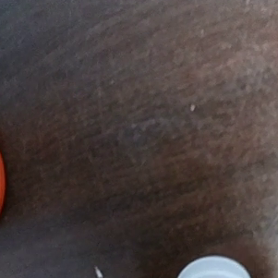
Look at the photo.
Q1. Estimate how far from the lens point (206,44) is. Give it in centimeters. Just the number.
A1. 10.4

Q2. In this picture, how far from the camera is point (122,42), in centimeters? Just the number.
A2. 11.1

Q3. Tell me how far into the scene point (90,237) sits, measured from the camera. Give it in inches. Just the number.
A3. 4.4

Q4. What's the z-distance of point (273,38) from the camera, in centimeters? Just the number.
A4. 9.9

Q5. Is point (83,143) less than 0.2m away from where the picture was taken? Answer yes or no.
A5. yes

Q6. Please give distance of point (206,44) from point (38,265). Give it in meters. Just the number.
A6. 0.108

